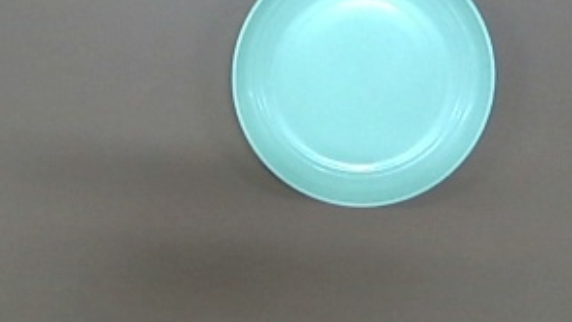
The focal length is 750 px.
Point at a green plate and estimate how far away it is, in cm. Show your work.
Pixel: (363, 61)
Opposite edges: (233, 77), (493, 77)
Span in the image = 493 − 233 = 260 px
Physical span ≈ 19.6 cm
Distance from the camera = focal length × physical span / span in the image = 750 × 19.6 / 260 = 56.5 cm
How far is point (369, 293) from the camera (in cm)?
61.2
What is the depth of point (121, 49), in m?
0.590
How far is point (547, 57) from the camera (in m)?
0.590
